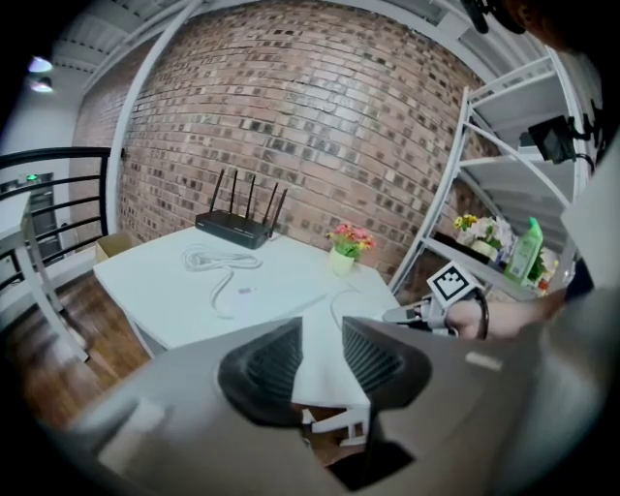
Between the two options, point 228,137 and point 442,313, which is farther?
point 228,137

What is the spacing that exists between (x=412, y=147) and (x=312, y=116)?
1.547ft

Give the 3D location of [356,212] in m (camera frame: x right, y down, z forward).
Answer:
(0.193, -0.152, 0.637)

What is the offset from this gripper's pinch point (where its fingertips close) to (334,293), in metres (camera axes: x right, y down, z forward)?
(0.051, 0.082, 0.295)

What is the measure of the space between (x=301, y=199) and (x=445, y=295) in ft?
1.958

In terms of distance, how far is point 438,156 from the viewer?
517 millimetres

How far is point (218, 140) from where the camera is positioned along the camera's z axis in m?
0.545

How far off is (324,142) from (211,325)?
2.311 ft

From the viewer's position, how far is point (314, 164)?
0.579 metres

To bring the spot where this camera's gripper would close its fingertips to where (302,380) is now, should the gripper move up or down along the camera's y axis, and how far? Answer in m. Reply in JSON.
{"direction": "down", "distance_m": 0.140}

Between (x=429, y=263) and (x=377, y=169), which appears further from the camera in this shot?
(x=429, y=263)

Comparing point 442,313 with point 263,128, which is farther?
point 263,128

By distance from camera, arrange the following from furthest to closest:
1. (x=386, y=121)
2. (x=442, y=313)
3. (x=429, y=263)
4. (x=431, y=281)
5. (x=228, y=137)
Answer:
(x=429, y=263)
(x=228, y=137)
(x=386, y=121)
(x=431, y=281)
(x=442, y=313)

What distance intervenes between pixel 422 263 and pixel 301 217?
2.294ft

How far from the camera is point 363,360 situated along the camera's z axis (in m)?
0.075

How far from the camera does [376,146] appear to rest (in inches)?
21.15

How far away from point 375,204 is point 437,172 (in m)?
0.378

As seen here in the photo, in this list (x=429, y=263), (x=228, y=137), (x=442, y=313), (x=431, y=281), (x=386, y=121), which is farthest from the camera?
(x=429, y=263)

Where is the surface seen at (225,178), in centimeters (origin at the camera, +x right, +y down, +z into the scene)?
(-43.2, -32.8, 60.8)

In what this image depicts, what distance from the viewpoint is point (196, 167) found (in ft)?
1.921

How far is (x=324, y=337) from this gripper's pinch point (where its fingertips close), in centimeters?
18.8

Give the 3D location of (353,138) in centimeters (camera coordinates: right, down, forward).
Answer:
(16.7, -46.6, 53.3)

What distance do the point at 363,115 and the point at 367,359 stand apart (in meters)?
0.788

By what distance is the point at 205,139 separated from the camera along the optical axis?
539 millimetres

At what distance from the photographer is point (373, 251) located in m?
0.690

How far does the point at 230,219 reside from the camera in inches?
19.71

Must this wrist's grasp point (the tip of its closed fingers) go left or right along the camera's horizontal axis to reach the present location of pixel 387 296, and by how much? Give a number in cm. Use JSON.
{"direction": "right", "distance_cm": 25.9}
